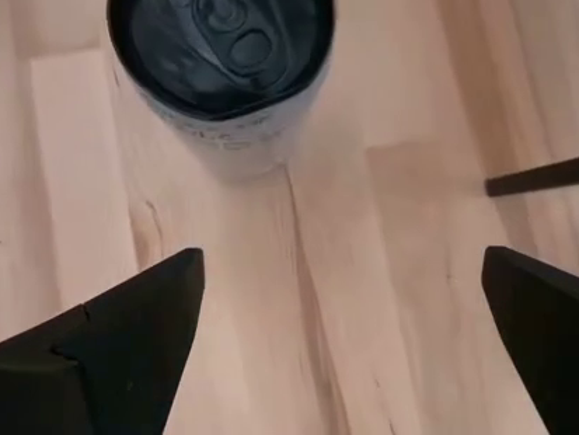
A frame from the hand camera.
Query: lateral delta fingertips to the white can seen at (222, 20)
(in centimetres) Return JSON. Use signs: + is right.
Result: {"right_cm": -3.1}
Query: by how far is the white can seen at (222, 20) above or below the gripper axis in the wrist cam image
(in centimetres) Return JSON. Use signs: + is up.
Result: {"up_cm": 5.4}
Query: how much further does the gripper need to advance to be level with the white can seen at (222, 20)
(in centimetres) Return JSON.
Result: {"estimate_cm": 2.0}
